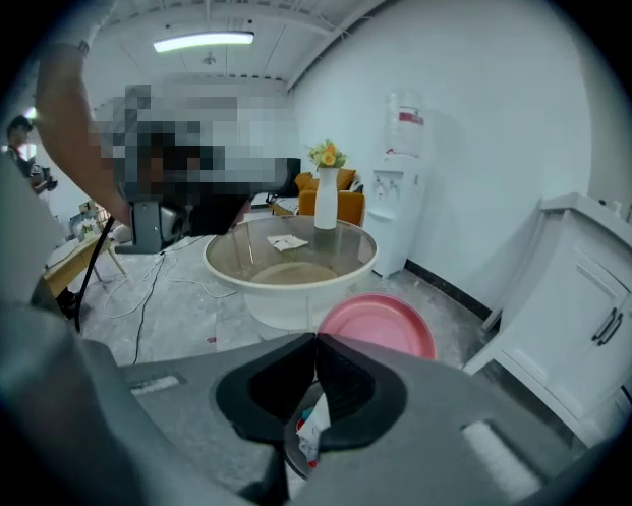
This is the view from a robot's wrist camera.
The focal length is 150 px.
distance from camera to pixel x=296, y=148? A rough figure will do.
About 286 centimeters

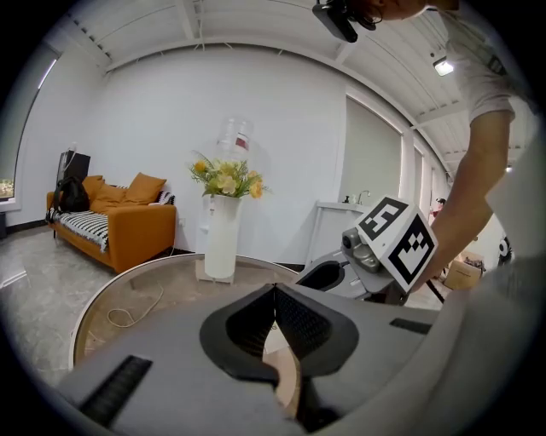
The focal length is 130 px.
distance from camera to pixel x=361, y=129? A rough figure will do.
About 143 centimeters

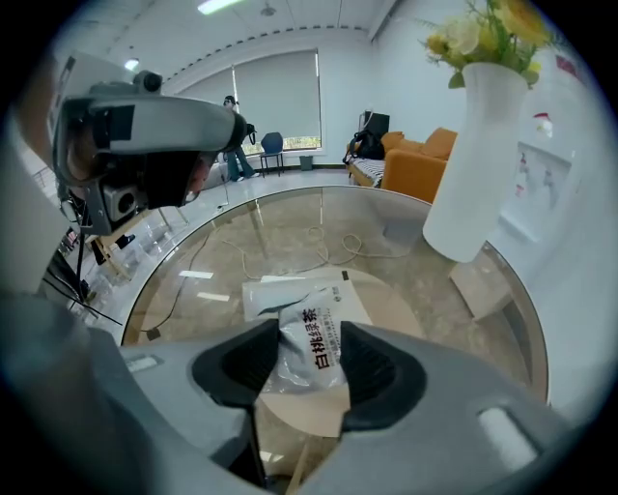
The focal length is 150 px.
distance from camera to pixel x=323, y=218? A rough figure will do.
About 39 centimeters

